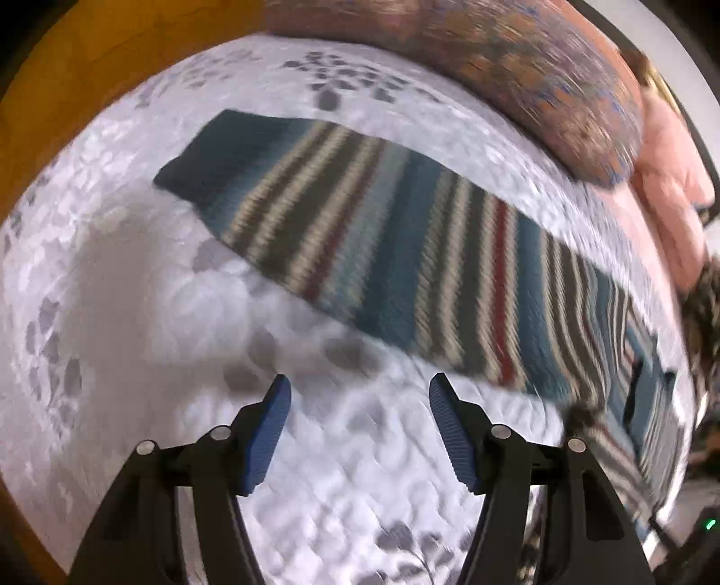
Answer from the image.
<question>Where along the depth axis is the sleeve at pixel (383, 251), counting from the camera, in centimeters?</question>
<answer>Roughly 15.4 centimeters from the viewpoint.</answer>
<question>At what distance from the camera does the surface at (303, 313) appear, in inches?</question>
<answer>Approximately 5.6 inches.</answer>
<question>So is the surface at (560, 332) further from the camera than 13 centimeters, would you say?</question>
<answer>yes</answer>
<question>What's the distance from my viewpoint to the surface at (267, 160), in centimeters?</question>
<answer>I'd estimate 16.0 centimeters.</answer>
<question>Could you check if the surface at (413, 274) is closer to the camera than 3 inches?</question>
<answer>no</answer>
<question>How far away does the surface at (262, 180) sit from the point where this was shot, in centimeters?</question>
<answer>It's 15.4 centimeters away.</answer>
